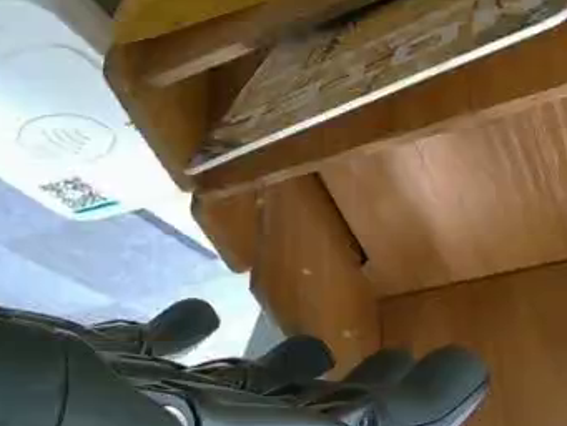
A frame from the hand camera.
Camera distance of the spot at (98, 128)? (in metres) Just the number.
0.227
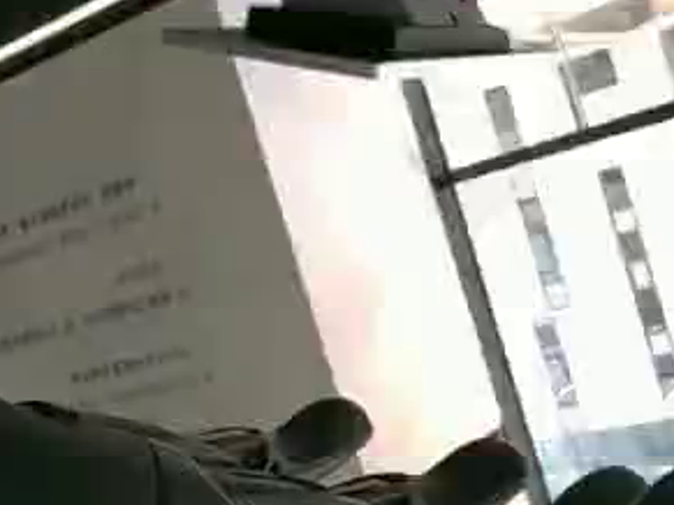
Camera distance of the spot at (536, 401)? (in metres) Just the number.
3.595
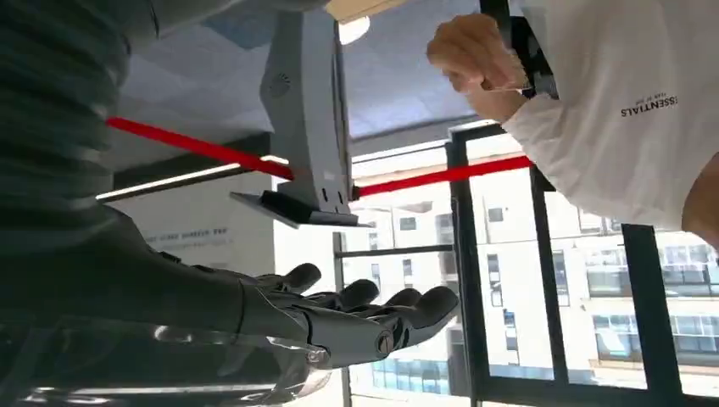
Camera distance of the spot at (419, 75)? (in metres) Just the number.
2.416
